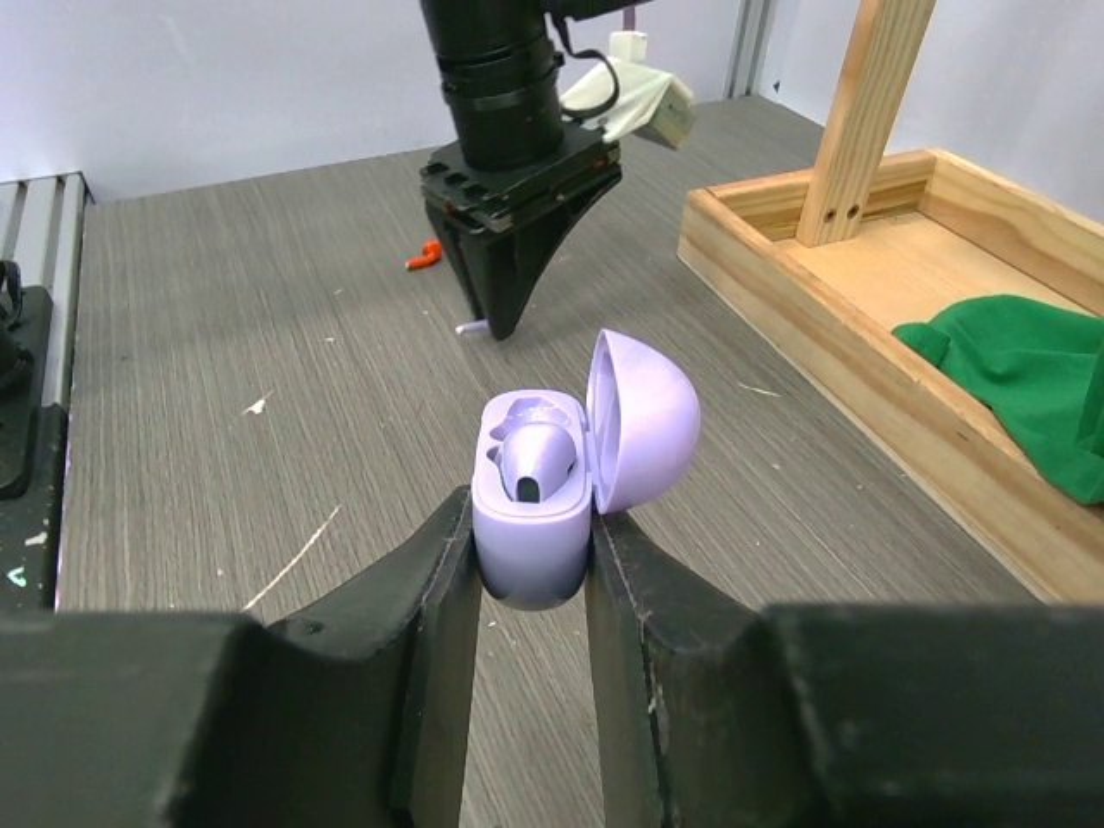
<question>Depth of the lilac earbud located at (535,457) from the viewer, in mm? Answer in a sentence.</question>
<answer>In this image, the depth of the lilac earbud located at (535,457) is roughly 111 millimetres.</answer>
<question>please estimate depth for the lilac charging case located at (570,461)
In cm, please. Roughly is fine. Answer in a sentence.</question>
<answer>The distance from the camera to the lilac charging case located at (570,461) is 12 centimetres.</answer>
